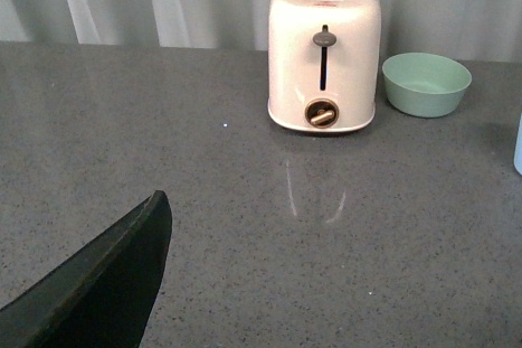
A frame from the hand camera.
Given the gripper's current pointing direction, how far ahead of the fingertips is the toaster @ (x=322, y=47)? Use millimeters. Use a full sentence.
Looking down the gripper's axis, the fingertips are behind the toaster @ (x=322, y=47) by 370 millimeters.
